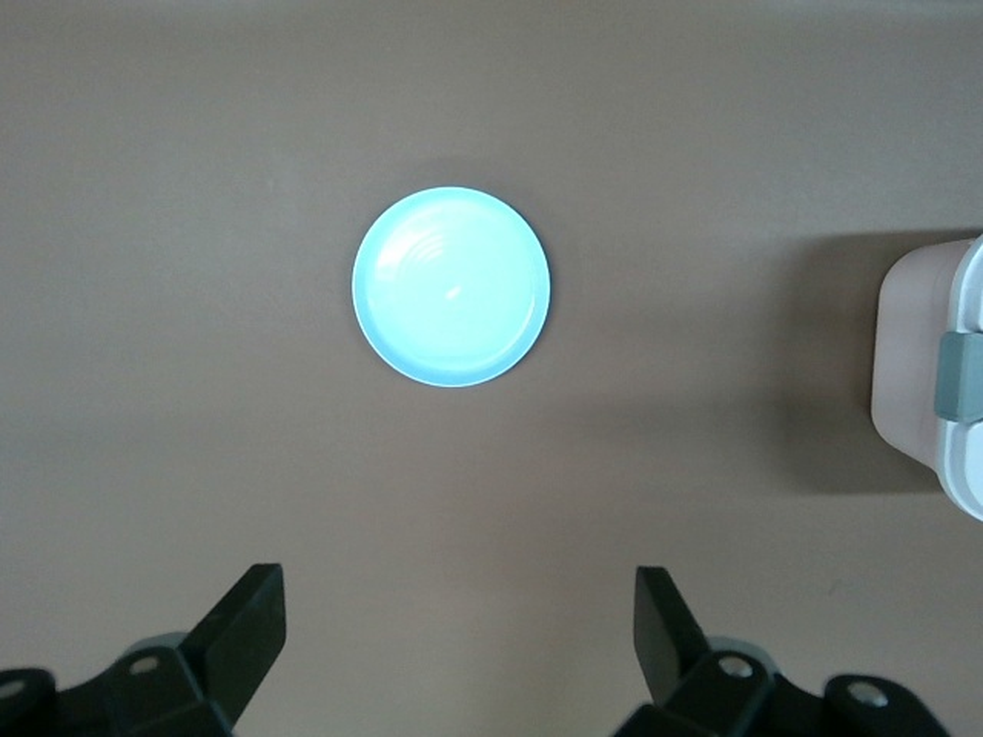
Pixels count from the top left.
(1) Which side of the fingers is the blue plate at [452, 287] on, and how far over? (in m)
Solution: 0.032 m left.
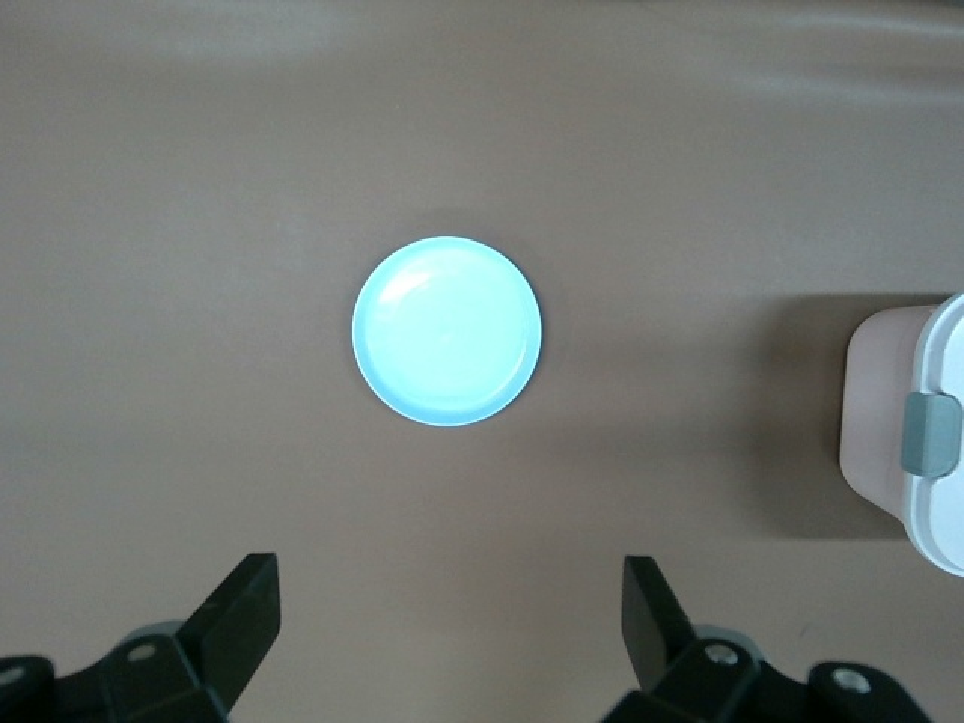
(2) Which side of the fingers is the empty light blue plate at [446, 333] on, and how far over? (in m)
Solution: 0.031 m left.
